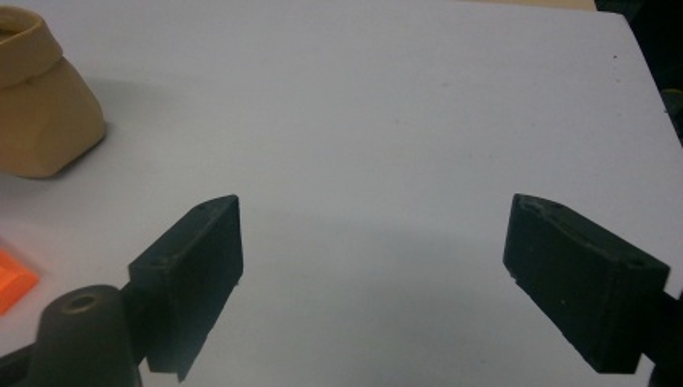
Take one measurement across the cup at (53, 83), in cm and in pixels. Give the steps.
Physical size ~ 8.2 cm
Opposite edges: (53, 34), (53, 174)
Apparent size = 174 - 34 = 140 px
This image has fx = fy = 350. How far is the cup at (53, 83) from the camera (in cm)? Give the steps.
Distance = focal length * physical size / apparent size = 350 * 8.2 / 140 = 20.5 cm
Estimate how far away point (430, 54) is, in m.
0.272
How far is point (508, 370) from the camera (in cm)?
14.2
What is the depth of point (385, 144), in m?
0.220
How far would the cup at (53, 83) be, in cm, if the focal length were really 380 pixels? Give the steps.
Distance = focal length * physical size / apparent size = 380 * 8.2 / 140 = 22.3 cm
